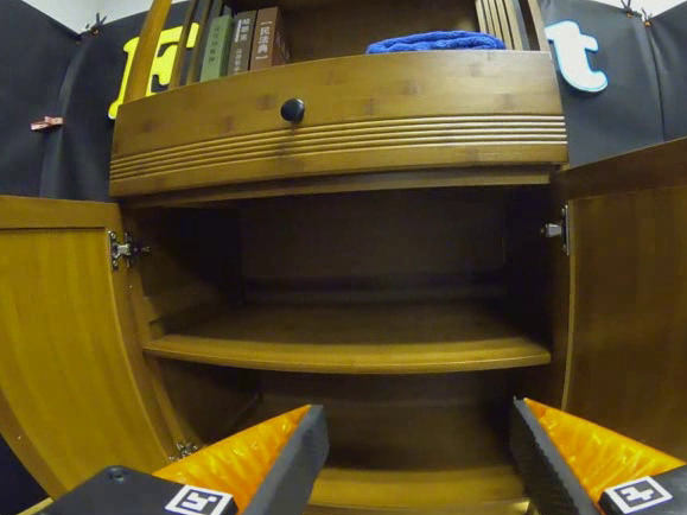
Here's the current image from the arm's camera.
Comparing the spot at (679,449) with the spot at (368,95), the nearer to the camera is the spot at (679,449).
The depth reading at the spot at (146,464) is 0.412 meters.
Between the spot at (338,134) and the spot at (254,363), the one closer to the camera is the spot at (338,134).
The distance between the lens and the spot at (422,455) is 0.626 meters.
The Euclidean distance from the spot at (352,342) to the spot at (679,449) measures 0.414 meters.
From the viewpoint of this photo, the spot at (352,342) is 0.507 meters away.
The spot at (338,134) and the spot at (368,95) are 0.056 meters apart.
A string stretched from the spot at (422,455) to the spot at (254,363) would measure 0.415 meters.
